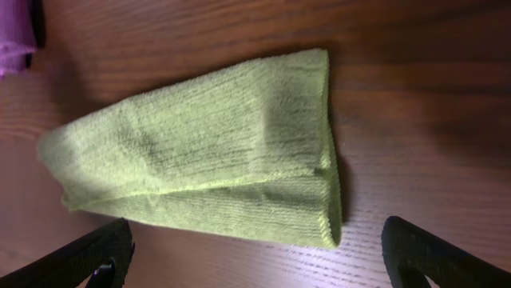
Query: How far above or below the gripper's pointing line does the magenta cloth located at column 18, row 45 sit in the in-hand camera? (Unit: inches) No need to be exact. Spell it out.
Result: Two inches up
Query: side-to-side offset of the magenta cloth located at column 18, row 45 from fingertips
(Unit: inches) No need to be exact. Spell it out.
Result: Eleven inches left
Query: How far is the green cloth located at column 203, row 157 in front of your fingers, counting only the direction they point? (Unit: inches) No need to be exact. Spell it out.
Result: Three inches
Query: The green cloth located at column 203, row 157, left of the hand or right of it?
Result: Left
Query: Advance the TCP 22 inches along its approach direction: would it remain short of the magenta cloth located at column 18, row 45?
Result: No
